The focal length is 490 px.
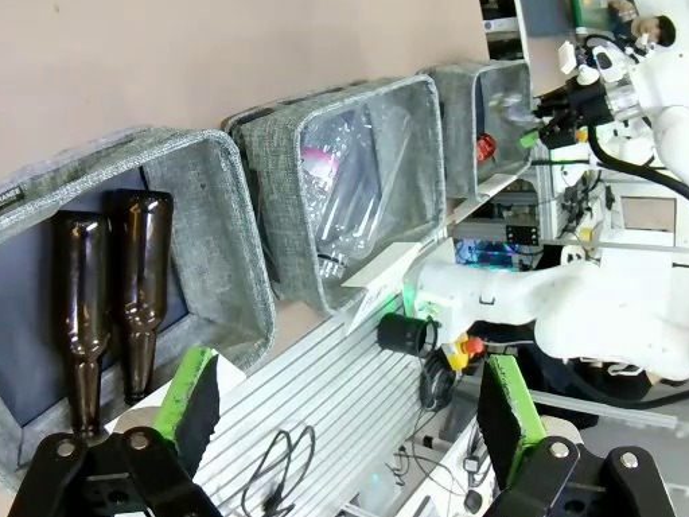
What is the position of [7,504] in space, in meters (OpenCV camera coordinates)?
(-0.316, 0.239, 0.343)

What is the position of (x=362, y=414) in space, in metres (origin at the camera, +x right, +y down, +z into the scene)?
(0.040, 0.326, 0.991)

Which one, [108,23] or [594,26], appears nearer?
[108,23]

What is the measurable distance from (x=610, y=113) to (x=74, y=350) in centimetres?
79.9

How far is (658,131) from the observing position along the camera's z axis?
650 millimetres

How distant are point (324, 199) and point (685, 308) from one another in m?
3.260

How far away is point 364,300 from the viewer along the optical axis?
1.964 ft

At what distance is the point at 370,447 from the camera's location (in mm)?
1032

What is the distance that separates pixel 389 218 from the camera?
71.9 cm

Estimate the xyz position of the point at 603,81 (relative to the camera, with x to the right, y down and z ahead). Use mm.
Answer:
(422, -280, 676)

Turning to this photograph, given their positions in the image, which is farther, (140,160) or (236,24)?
(236,24)

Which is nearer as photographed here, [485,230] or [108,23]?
[108,23]

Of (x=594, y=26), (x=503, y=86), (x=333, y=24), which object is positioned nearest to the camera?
(x=333, y=24)

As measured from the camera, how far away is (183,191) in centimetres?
43.1

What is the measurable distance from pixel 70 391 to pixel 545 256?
6.716 ft

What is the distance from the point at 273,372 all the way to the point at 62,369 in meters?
0.428

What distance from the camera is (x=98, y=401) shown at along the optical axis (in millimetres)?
390

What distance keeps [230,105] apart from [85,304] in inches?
10.31

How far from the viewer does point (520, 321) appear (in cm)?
97.9

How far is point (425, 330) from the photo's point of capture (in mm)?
990

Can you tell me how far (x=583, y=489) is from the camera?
0.091 m

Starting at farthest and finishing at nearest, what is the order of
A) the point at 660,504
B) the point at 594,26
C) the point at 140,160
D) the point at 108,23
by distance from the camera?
the point at 594,26 → the point at 108,23 → the point at 140,160 → the point at 660,504

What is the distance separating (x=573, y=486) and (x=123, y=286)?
0.377m
